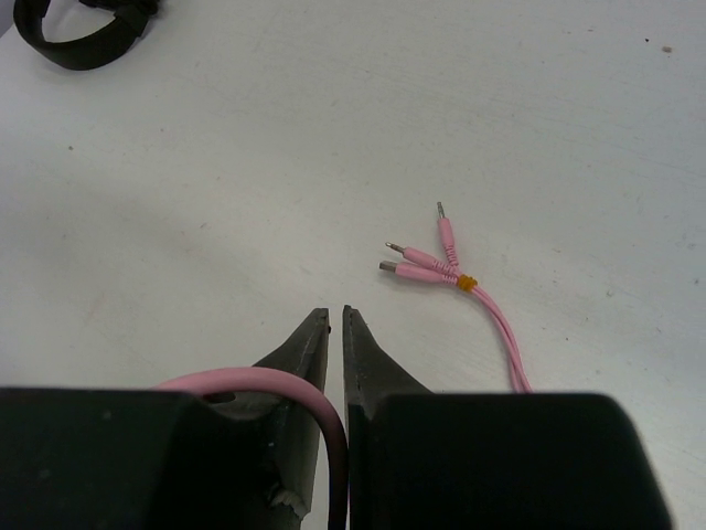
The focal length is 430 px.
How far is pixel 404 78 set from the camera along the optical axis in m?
0.361

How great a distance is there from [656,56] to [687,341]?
211 millimetres

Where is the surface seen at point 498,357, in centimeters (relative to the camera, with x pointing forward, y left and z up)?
(26.3, -8.8, -5.2)

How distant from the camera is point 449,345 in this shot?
272mm

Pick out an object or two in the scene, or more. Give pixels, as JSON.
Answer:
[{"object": "pink cable", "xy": [290, 385]}, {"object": "black headset", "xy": [83, 29]}]

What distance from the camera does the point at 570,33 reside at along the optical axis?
13.29 inches

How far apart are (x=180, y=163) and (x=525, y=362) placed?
32.7cm

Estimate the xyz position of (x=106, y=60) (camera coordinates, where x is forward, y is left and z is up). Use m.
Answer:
(0.465, 0.269, 0.230)

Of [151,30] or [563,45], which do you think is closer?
[563,45]

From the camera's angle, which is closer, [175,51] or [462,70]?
[462,70]

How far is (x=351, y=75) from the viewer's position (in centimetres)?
37.7

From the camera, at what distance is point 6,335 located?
363 mm

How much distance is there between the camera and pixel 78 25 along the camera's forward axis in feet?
1.677

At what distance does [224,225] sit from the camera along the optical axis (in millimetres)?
350

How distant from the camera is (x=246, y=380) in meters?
0.084

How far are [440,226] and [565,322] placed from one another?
98 millimetres

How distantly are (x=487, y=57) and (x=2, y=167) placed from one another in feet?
1.610

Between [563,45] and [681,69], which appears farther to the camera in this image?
[563,45]
